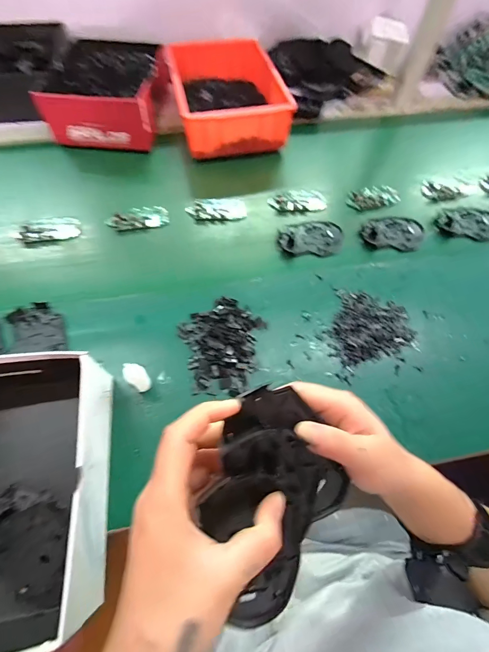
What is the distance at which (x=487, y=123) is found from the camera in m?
0.751

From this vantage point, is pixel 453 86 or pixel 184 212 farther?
pixel 453 86

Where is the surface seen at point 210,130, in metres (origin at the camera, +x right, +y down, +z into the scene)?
(-0.061, -0.354, 0.574)

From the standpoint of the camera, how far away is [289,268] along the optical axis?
51.5 centimetres

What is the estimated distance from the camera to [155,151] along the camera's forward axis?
25.88 inches

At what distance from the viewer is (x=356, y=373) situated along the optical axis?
43.7 centimetres

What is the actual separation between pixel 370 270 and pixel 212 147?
0.372 m

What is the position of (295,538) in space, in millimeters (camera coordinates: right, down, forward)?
(34, 144, 216)

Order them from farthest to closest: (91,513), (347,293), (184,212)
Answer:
1. (184,212)
2. (347,293)
3. (91,513)

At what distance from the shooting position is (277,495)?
0.657 ft

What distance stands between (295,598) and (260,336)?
0.302 m

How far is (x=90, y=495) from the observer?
0.312 metres

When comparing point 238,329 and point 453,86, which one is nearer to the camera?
point 238,329

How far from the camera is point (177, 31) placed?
78.1cm

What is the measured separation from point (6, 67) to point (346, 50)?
0.740 meters

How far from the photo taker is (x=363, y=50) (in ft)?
2.577

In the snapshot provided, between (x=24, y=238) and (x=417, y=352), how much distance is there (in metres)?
0.637

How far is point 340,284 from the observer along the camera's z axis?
19.60 inches

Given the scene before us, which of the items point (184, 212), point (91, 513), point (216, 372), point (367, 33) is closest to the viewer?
point (91, 513)

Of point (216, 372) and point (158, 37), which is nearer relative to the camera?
point (216, 372)

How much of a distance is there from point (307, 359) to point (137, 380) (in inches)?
8.91

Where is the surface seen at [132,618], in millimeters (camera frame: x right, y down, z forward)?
(-56, 148, 160)

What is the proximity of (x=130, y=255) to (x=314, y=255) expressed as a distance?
30.3 cm
